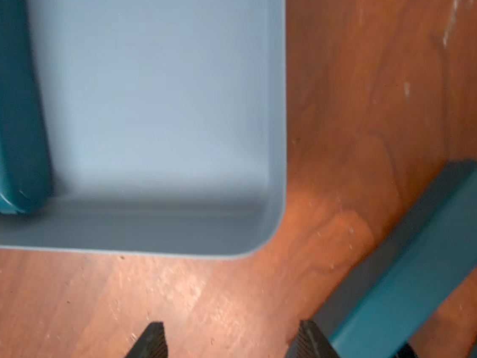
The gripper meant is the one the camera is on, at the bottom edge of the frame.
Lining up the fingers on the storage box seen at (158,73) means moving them 0.05 m left and 0.06 m up.
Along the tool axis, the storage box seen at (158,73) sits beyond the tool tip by 0.11 m.
